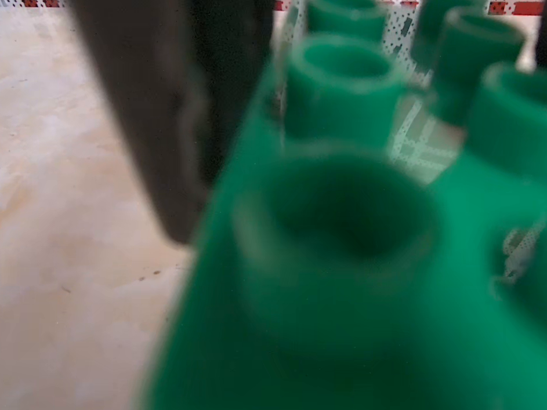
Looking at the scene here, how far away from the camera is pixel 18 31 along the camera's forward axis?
43.6 centimetres

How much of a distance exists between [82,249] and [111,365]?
6.1cm

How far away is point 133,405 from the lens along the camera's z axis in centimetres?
12.7

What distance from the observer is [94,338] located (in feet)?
0.483

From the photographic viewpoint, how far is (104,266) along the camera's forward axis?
17.3 cm

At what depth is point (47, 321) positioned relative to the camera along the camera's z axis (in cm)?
15.6

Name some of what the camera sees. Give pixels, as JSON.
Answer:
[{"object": "brick", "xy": [381, 341]}]

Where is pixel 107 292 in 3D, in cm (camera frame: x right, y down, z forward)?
(-6.1, 3.1, 16.2)

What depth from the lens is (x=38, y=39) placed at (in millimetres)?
415

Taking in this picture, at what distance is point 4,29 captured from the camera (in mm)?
444

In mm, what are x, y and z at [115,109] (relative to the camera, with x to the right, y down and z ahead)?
(-18, -11, 50)

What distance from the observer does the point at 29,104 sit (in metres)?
0.300
